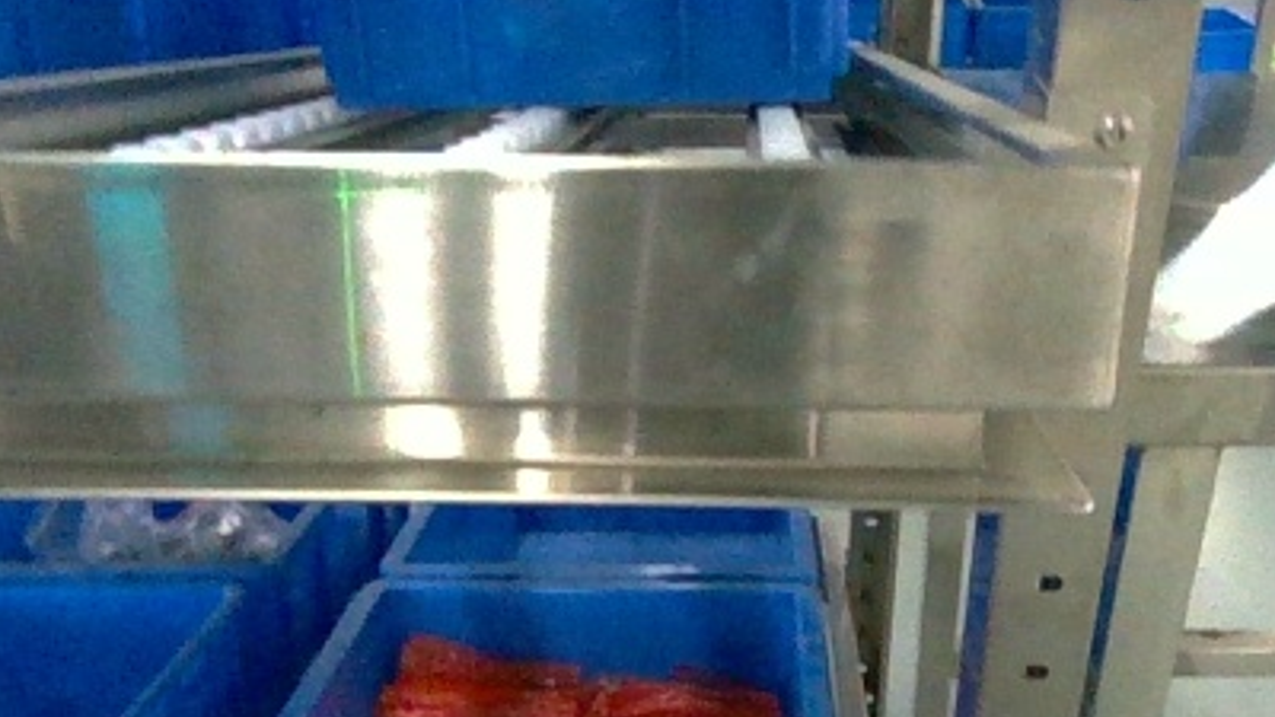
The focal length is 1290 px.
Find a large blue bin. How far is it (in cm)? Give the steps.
Pixel: (457, 536)
Endpoints: (397, 541), (814, 547)
Span in the image = √((814 − 397)² + (547 − 541)²) = 417 px
Actual span ≈ 34.5 cm
Depth = focal length × actual span ÷ span in the image = 1290 × 34.5 ÷ 417 = 106.7 cm
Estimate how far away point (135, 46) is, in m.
0.807
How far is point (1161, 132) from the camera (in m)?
0.459
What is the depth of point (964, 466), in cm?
38.2
